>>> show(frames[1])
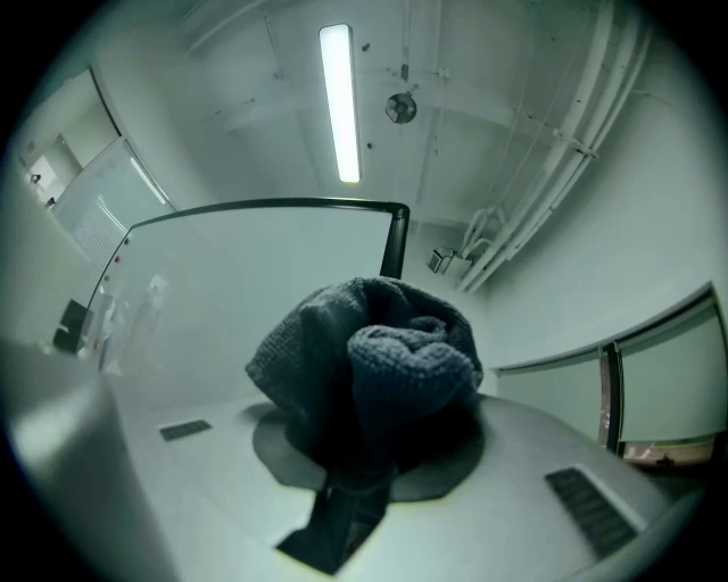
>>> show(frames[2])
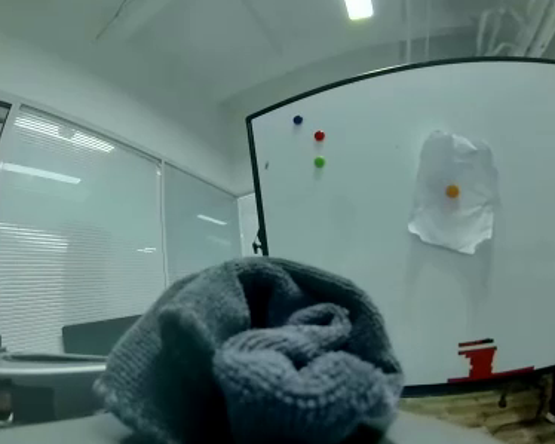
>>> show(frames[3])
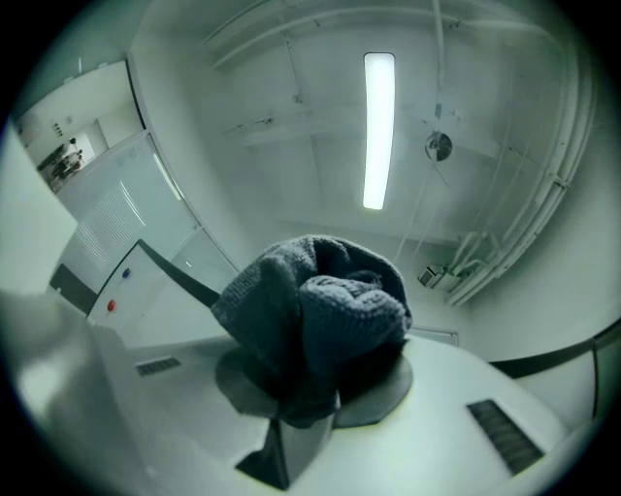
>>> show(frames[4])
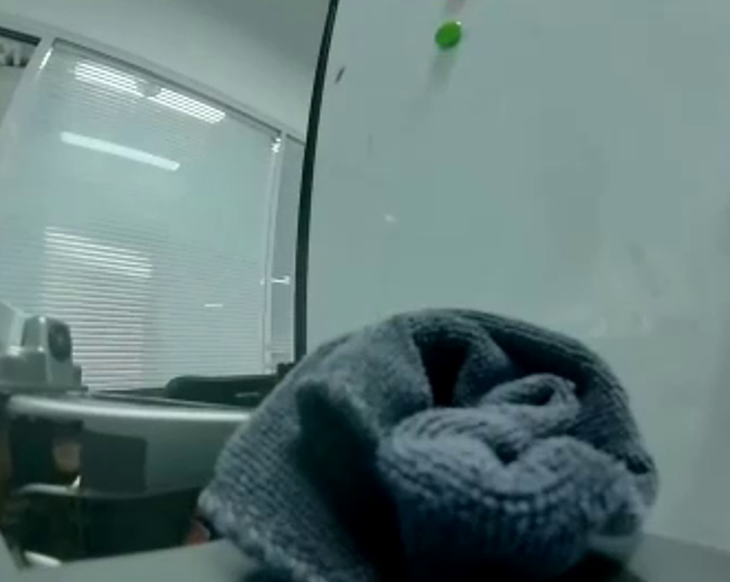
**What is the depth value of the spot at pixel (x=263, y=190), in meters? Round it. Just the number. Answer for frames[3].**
2.5

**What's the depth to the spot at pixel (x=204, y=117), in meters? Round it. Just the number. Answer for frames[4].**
1.6

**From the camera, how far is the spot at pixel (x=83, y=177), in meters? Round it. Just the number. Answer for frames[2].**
1.3

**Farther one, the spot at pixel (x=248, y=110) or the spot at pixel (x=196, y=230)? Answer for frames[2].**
spot at pixel (x=248, y=110)

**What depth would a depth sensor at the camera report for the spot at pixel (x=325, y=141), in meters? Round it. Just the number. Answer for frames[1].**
1.7

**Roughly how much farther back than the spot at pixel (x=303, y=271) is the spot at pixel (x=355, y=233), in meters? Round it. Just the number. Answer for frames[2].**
0.5

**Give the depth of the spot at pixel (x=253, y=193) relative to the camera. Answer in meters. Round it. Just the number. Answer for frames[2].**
3.0

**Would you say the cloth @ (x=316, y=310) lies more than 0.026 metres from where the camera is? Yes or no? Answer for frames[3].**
yes

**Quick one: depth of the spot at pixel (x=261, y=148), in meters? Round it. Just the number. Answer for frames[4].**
1.9

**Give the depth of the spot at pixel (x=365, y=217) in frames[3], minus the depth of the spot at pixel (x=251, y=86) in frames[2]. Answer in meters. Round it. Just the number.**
-0.7

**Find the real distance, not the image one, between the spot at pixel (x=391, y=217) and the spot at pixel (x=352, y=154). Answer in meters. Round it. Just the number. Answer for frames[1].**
1.3

